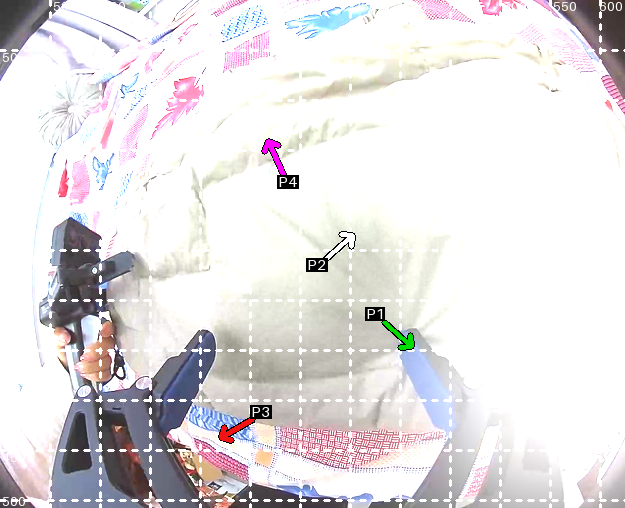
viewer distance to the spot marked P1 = 9.2 centimetres
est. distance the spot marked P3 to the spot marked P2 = 23.9 centimetres
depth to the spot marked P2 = 10.7 centimetres
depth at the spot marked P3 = 19.3 centimetres
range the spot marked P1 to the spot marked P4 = 12.9 centimetres
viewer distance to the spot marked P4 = 12.3 centimetres
